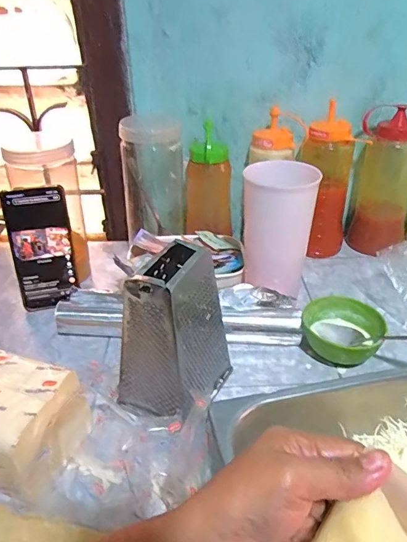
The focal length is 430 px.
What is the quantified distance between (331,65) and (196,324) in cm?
45.0

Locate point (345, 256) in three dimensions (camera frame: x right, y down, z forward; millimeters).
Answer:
(234, -23, 719)

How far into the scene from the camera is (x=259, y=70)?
628 millimetres

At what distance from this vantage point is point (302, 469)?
22.7 cm

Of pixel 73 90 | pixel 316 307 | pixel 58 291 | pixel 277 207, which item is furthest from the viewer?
pixel 73 90

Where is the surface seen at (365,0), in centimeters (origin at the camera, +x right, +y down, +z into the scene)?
(21.8, -36.5, 58.1)

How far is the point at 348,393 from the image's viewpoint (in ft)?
1.56

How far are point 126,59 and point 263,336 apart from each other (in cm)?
43.1

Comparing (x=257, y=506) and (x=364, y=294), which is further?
(x=364, y=294)

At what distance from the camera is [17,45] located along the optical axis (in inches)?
26.38

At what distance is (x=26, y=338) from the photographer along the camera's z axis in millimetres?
556

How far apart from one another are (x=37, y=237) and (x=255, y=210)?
0.935ft

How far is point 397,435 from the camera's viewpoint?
42.0cm

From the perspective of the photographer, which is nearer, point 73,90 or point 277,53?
point 277,53

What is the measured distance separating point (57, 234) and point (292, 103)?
15.45 inches

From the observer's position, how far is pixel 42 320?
1.924ft

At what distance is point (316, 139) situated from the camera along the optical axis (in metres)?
0.63

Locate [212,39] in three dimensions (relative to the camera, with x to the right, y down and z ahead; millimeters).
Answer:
(13, -323, 599)

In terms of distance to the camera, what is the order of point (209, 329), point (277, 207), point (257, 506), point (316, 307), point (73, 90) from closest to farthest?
point (257, 506) < point (209, 329) < point (277, 207) < point (316, 307) < point (73, 90)

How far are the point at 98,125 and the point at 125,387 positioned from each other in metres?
0.44

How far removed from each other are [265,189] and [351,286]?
0.25 meters

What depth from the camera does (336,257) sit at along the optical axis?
2.356 feet
